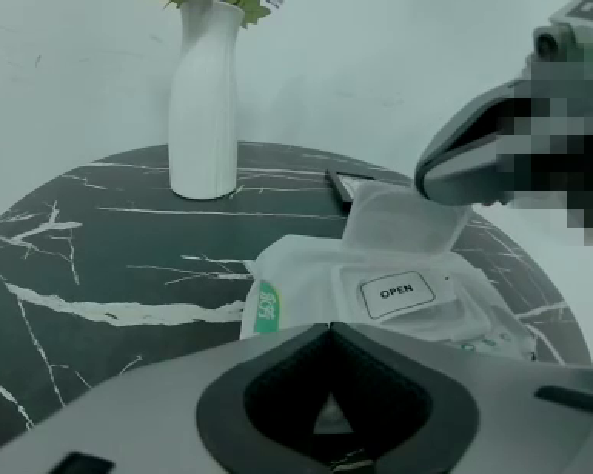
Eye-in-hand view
### Locate the wet wipes pack with one point.
(301,283)

### What's the distance to the white vase from the camera position in meters?
Around 0.234 m

### Find the depth of the spot at pixel (405,380). Report lengths in meters.
Around 0.062 m

### I want to know how far the spot at pixel (194,303) is from the camera. Report lengths in meters.
Around 0.165 m

